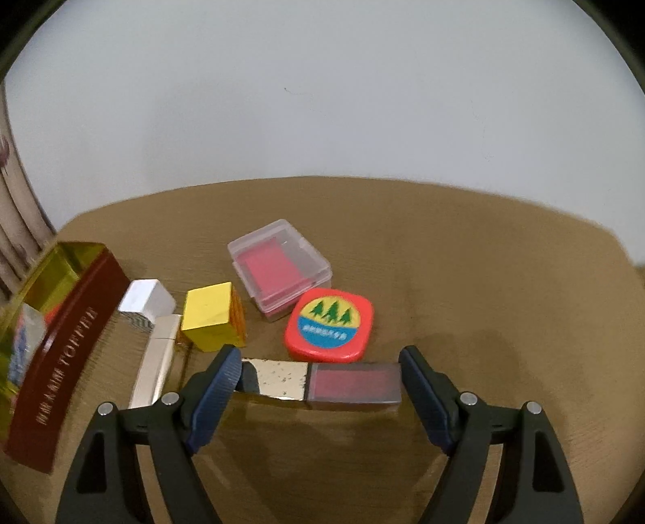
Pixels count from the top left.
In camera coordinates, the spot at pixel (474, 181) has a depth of 9.6 inches.
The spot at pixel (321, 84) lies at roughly 8.1 inches from the camera.
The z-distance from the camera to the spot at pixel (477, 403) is 2.4 inches.
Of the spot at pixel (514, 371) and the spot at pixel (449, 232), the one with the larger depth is the spot at pixel (449, 232).
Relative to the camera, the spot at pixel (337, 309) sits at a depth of 5.0 inches.
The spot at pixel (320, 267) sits 5.5 inches from the camera.
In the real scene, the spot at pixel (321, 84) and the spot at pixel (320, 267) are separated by 7.7 inches, point to point.
